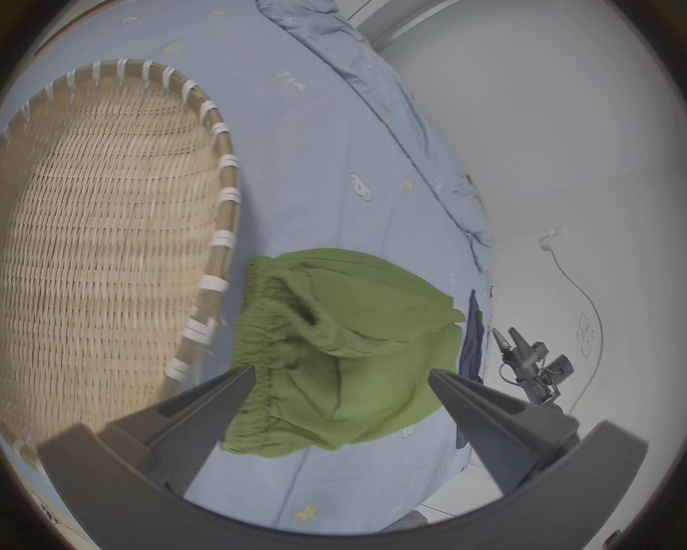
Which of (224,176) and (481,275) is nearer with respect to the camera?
(224,176)

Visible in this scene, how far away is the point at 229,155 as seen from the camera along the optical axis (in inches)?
3.82

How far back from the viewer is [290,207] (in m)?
0.200

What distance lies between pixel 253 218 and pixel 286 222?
1.40 inches

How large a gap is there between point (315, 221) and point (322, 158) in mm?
102

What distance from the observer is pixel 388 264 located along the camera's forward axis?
0.286 m

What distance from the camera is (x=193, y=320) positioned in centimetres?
7.5

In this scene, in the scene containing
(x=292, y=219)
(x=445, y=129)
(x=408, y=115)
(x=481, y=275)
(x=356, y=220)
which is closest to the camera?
(x=292, y=219)

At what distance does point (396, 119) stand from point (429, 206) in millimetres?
255

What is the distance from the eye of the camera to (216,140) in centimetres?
9.5

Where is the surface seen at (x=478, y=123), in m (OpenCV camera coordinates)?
(0.957, -1.074, 0.937)

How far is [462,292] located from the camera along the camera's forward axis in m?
0.581

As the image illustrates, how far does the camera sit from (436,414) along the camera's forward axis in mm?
379

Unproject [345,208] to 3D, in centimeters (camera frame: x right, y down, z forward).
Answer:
(0.3, -9.3, 25.7)

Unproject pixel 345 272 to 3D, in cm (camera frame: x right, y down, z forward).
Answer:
(0.3, -0.3, 21.7)

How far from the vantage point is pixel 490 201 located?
1410mm

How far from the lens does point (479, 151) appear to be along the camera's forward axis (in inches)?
43.37

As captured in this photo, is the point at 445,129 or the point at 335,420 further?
the point at 445,129

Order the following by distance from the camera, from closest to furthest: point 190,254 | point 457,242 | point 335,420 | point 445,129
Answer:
1. point 190,254
2. point 335,420
3. point 457,242
4. point 445,129

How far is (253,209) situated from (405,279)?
25.2 centimetres

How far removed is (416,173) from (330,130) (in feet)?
0.995

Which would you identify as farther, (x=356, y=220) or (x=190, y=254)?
(x=356, y=220)

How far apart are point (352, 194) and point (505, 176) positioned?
1.739 meters
